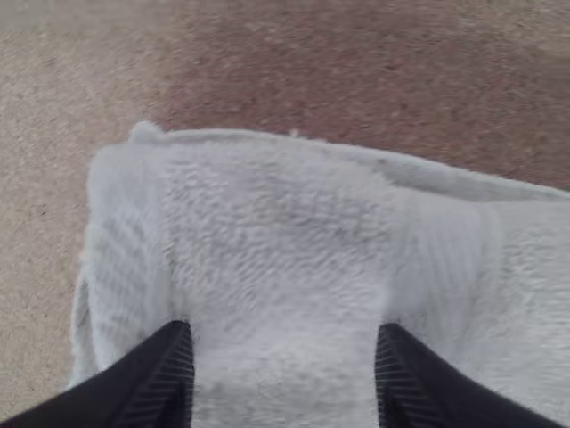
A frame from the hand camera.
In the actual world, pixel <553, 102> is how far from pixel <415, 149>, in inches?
Approximately 1.9 in.

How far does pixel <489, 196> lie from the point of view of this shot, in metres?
Its depth is about 0.118 m.

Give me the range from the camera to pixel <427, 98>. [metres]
Roughly 0.121 m.

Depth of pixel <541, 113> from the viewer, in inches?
Looks like 4.8 in.

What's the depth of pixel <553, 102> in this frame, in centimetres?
Looks like 12.0 cm.

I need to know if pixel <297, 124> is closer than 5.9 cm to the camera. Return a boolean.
false

